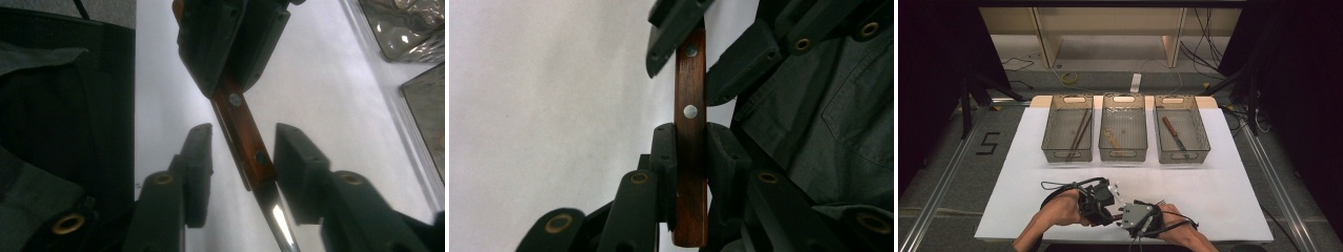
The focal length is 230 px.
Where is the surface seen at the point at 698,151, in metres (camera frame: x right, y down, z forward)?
(0.010, 0.010, 0.087)

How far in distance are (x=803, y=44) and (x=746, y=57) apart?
2.3 centimetres

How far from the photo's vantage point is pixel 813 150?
0.736ft

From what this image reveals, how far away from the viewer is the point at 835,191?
21.9 centimetres

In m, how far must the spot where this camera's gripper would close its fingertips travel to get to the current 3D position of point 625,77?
0.070

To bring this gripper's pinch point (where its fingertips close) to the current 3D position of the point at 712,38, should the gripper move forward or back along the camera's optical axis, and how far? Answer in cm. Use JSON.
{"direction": "forward", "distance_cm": 5.2}

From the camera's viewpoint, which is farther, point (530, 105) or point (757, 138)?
point (757, 138)

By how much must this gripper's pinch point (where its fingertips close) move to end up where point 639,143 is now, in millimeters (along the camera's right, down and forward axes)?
(-31, 4, 41)

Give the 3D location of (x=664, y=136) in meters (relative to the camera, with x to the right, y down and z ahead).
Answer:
(-0.003, 0.004, 0.086)

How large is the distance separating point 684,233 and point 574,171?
9.1 centimetres

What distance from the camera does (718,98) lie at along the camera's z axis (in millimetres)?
113

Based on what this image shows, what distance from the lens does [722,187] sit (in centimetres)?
7.1

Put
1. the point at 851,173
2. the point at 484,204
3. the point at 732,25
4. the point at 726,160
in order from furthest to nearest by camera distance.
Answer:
the point at 851,173 > the point at 732,25 > the point at 484,204 > the point at 726,160

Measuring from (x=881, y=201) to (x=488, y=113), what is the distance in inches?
12.74

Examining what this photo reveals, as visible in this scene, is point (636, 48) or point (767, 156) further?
point (767, 156)

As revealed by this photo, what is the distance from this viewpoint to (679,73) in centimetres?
9.1

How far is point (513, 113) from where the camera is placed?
0.142m

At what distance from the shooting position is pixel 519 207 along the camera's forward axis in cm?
14.0

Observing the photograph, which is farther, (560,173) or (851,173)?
(851,173)

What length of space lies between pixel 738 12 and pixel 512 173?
191mm

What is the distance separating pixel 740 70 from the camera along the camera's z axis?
0.104 metres

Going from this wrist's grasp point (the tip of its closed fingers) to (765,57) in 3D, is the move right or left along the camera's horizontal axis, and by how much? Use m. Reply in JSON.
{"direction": "right", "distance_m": 0.031}

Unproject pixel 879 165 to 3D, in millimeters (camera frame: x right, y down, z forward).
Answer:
(197, 37, 213)

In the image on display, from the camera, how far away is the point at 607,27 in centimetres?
15.3

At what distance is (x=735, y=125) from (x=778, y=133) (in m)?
0.044

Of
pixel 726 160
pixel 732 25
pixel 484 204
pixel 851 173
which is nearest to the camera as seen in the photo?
pixel 726 160
